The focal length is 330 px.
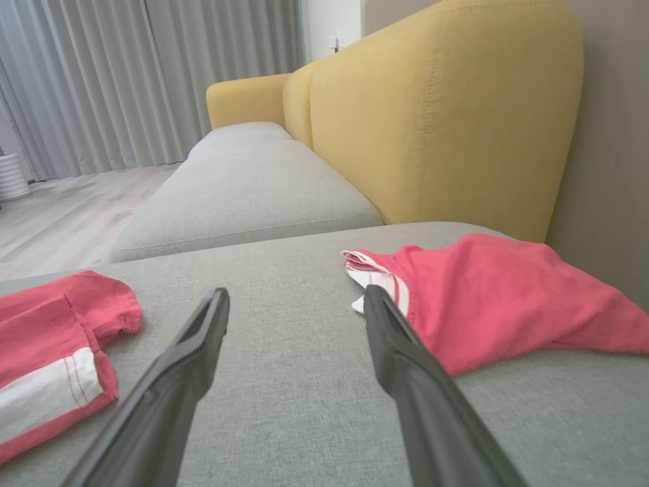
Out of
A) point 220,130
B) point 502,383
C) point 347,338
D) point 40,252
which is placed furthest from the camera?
point 220,130

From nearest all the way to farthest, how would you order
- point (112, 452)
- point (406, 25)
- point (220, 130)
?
1. point (112, 452)
2. point (406, 25)
3. point (220, 130)

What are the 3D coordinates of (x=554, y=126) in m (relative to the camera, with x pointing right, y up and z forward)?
(0.385, 0.197, 0.606)

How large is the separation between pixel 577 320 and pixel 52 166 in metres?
4.317

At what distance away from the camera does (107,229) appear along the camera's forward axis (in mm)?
1698

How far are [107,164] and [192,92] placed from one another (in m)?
1.170

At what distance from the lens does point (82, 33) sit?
9.630 ft

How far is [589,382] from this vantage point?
8.94 inches

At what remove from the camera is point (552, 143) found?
61.9 centimetres

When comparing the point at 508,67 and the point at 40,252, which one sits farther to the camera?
the point at 40,252

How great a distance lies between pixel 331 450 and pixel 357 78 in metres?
0.861

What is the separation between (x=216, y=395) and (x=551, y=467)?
0.200 meters

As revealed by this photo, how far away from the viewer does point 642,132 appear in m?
0.536

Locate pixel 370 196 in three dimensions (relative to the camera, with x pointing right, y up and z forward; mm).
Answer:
(106, 109, 810)

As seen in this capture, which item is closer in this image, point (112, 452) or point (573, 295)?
point (112, 452)

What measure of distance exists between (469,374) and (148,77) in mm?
3779

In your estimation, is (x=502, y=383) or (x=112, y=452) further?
(x=502, y=383)

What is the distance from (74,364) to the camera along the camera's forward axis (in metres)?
0.199

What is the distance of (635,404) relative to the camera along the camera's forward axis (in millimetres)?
212

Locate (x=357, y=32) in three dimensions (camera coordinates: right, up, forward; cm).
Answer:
(16.3, 106.0, 176.7)

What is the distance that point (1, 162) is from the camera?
244.4 centimetres

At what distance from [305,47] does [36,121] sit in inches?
106.40

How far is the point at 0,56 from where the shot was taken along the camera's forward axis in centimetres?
280.4
